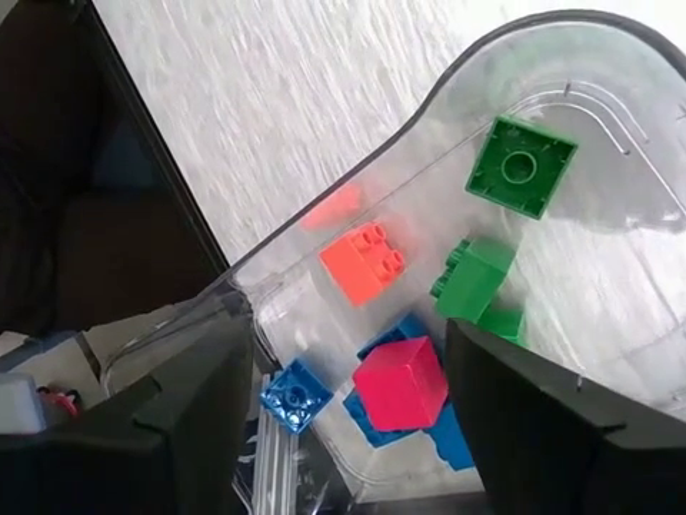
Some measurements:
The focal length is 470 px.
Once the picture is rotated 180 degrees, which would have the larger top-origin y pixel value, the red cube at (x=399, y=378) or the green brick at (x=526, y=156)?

the green brick

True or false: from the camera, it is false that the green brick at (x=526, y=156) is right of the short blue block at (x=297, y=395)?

false

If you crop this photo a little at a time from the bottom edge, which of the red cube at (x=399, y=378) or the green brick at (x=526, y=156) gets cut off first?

the red cube

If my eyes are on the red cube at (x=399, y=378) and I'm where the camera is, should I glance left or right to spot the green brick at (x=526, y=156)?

right

